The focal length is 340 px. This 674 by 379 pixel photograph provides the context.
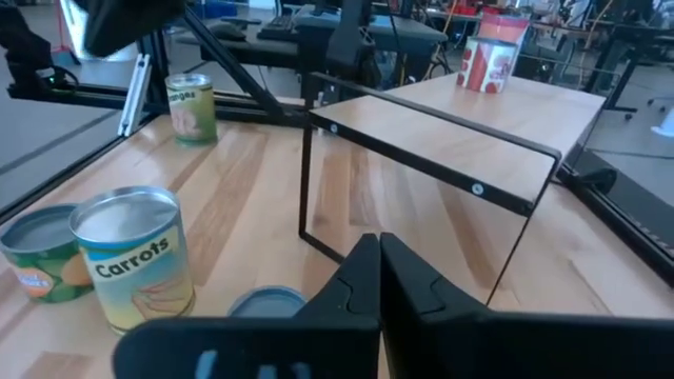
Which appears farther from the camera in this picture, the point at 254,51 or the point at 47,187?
the point at 254,51

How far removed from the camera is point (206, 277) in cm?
32.5

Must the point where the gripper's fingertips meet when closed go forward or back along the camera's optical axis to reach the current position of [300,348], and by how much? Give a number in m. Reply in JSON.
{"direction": "back", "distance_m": 0.074}

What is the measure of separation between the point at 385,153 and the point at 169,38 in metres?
0.582

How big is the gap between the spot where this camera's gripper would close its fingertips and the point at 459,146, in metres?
0.194

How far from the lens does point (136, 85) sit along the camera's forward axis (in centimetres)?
58.3

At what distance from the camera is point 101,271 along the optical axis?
226 mm

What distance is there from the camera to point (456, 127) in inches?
12.28

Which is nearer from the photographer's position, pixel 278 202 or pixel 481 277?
pixel 481 277

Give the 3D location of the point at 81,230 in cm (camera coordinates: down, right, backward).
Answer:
(2.4, -16.7, -21.8)

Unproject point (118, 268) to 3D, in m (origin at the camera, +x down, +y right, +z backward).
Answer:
(0.051, -0.148, -0.226)

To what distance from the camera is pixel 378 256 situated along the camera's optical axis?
3.36 inches

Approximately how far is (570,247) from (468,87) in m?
0.238

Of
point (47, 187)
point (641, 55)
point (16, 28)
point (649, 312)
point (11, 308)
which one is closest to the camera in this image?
point (11, 308)

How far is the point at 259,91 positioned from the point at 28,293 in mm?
468

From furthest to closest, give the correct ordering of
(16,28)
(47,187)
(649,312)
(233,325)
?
(16,28)
(47,187)
(649,312)
(233,325)

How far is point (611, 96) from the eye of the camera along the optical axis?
351.6 centimetres

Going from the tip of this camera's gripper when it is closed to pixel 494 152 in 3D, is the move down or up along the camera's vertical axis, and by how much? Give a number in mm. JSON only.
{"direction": "up", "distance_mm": 51}

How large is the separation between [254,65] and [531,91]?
81.3 cm

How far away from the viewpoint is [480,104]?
0.388 m

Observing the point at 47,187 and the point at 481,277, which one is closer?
the point at 481,277

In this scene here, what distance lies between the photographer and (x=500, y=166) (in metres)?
0.250

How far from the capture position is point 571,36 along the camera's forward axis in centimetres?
359.4

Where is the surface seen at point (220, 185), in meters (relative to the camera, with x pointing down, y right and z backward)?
(-0.009, -0.161, -0.461)

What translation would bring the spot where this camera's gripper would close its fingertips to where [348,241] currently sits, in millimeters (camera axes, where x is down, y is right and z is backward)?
(37, -2, -280)

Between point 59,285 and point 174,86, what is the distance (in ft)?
1.066

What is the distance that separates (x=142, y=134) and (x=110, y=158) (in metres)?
0.093
